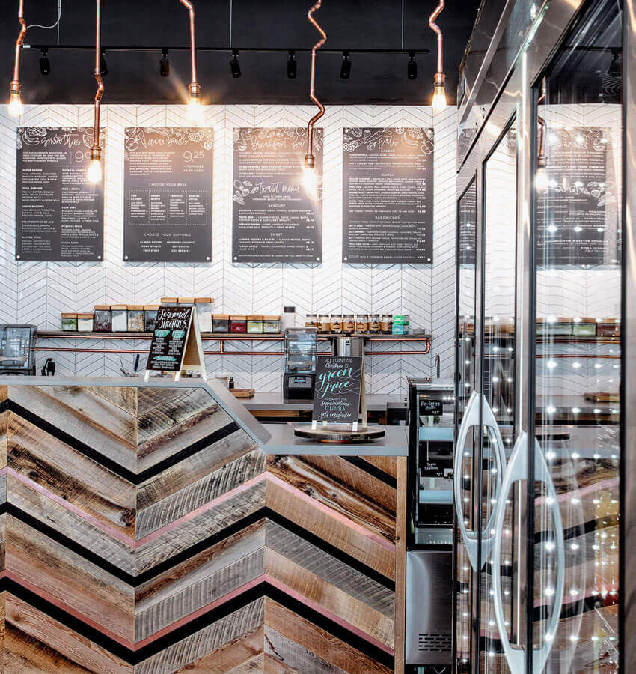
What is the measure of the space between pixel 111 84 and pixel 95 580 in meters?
3.84

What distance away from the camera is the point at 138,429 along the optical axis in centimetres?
249

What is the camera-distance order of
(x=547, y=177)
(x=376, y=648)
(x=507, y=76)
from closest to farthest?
(x=547, y=177)
(x=507, y=76)
(x=376, y=648)

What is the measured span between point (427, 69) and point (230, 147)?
169 centimetres

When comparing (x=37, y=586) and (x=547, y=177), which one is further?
(x=37, y=586)

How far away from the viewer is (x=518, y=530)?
117cm

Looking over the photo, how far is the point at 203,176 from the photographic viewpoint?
5.24m

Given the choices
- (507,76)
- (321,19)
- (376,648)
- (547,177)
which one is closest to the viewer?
(547,177)

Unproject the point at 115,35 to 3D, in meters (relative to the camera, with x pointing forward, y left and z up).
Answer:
(4.69, 1.50, 2.23)

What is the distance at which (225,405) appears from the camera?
8.14 feet

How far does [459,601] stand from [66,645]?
5.04ft

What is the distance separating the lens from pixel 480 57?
1656 mm

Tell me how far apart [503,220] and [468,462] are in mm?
807

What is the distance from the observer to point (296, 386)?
4.77m

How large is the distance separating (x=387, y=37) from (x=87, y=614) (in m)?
4.21

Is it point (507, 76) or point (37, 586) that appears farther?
point (37, 586)

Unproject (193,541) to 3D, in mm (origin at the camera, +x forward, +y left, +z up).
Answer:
(2463, 484, -792)

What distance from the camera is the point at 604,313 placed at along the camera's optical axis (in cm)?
73

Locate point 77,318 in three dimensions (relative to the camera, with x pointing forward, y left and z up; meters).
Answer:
(5.07, 1.92, 0.15)

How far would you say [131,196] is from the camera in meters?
5.25

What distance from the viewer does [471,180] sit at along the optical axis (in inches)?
72.7

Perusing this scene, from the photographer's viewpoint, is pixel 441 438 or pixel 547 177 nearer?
pixel 547 177

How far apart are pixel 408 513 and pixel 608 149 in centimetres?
220
